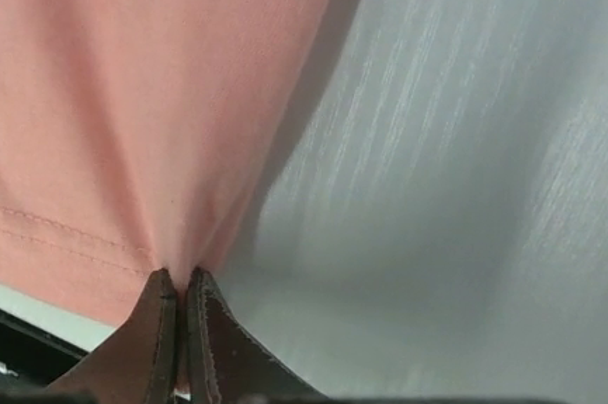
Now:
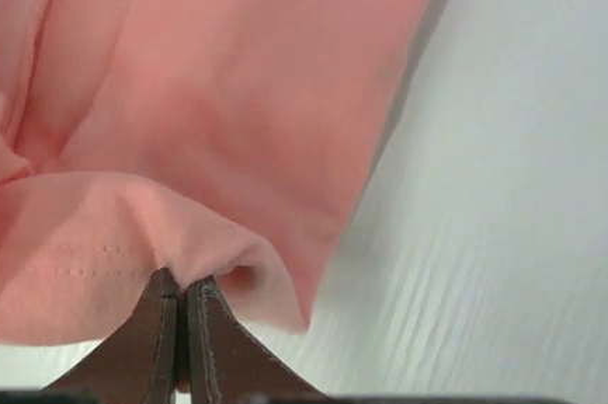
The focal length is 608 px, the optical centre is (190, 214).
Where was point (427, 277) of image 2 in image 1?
out of view
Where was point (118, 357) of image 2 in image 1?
on the gripper
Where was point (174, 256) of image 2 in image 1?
moved
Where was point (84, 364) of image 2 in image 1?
on the gripper
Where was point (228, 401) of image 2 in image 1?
on the gripper
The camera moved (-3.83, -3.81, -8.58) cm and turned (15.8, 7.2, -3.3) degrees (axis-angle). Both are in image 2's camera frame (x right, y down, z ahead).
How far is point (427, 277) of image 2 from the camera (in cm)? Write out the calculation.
In image 1: out of view, so can't triangulate
Estimated depth ≈ 21.1 cm
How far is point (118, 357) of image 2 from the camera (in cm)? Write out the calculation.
In image 1: it moves with the camera, so can't triangulate
Estimated depth ≈ 9.0 cm
